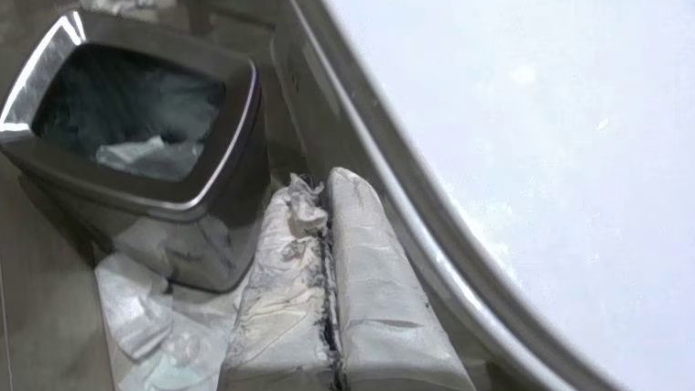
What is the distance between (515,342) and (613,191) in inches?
3.97

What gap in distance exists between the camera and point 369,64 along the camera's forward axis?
14.06 inches

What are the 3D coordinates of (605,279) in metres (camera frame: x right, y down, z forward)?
(0.139, 0.047, 0.344)

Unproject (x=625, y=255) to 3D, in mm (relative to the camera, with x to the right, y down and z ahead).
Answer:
(151, 33, 350)

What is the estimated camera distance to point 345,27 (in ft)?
1.18

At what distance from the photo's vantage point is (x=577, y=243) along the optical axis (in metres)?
0.35

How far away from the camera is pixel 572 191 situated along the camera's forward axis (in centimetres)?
35.5

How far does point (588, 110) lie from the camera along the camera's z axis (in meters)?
0.37

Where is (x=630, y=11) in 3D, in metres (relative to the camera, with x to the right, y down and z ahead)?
(0.167, -0.110, 0.389)

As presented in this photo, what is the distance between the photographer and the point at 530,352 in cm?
34.4

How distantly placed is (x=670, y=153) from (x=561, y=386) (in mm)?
147

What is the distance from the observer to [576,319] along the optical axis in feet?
1.10

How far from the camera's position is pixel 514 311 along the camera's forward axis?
343 mm

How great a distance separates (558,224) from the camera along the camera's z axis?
13.76 inches
